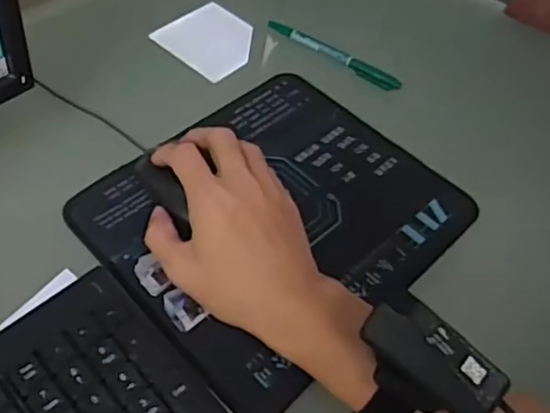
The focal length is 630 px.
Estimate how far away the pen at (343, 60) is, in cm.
59.7
